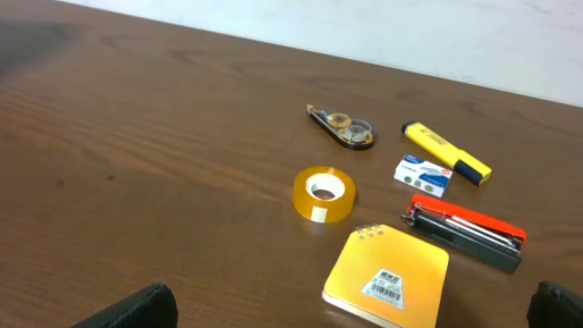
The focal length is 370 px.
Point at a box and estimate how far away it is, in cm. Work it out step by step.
Position in the image: (422, 174)
Endpoints: (398, 165), (447, 185)
Size in pixels = √((447 − 398)² + (185 − 165)²) = 53 px
Real size ≈ 5.1 cm
Distance from the camera = focal length × real size / size in pixels = 370 × 5.1 / 53 = 35.6 cm
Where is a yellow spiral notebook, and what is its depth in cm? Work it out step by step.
Position in the image: (385, 285)
Endpoints: (340, 255), (439, 300)
Size in pixels = √((439 − 340)² + (300 − 255)²) = 109 px
Real size ≈ 7.8 cm
Distance from the camera = focal length × real size / size in pixels = 370 × 7.8 / 109 = 26.5 cm
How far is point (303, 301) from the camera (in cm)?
26.2
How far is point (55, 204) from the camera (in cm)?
29.6
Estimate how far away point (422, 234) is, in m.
0.323
